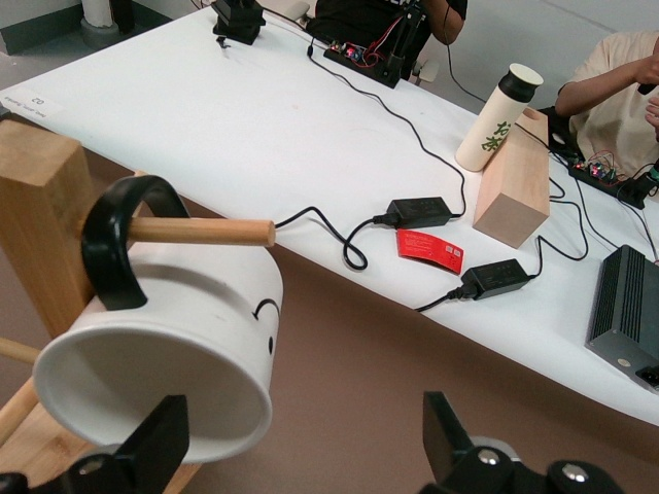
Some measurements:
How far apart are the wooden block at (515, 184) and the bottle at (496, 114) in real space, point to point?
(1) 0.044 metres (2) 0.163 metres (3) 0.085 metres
(2)
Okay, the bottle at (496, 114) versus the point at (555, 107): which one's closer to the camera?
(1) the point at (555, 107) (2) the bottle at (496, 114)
(2)
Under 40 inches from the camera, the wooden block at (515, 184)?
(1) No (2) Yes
(2)
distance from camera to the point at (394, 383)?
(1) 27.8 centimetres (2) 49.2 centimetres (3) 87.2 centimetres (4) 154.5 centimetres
(2)
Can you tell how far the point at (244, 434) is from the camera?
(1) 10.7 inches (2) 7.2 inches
(2)
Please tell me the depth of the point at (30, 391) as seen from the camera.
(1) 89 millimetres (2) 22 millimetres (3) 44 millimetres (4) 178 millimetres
(4)
